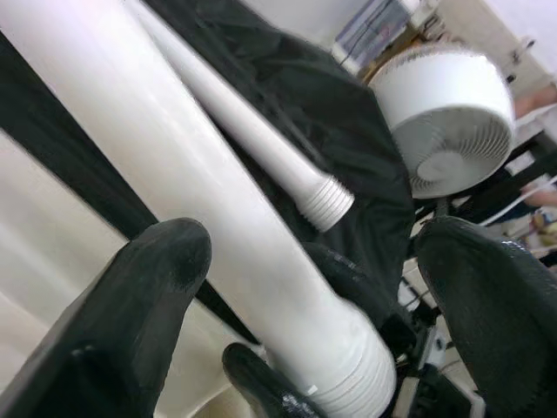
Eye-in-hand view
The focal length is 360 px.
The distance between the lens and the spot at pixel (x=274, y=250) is 12.7 centimetres.
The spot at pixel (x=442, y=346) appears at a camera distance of 17.9 centimetres.
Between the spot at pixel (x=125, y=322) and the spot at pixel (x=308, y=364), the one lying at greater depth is the spot at pixel (x=308, y=364).
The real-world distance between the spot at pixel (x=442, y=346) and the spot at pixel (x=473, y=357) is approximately 11.6 centimetres.
